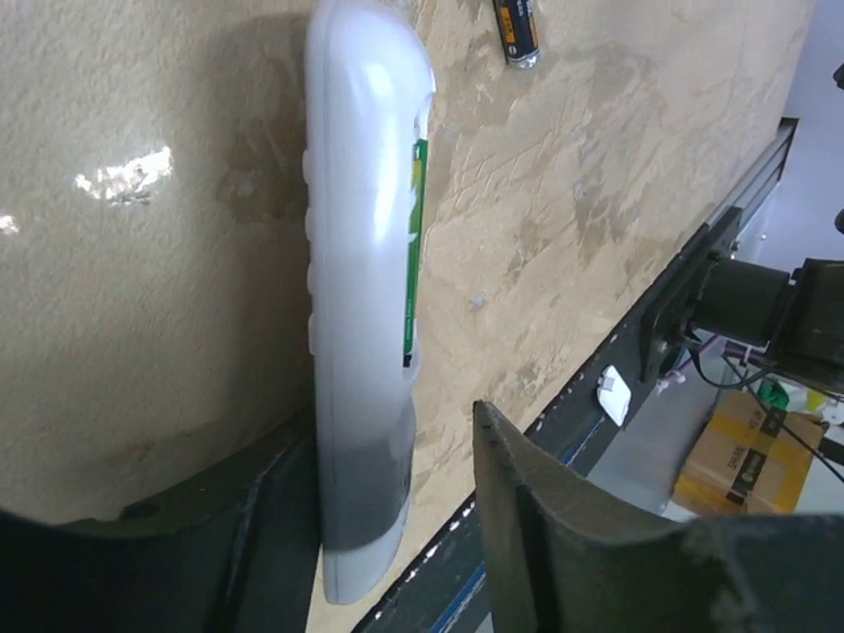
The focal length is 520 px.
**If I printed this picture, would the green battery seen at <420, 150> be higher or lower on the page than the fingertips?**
higher

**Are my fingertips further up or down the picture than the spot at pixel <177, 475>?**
up

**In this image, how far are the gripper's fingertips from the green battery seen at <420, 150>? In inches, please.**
roughly 3.1 inches

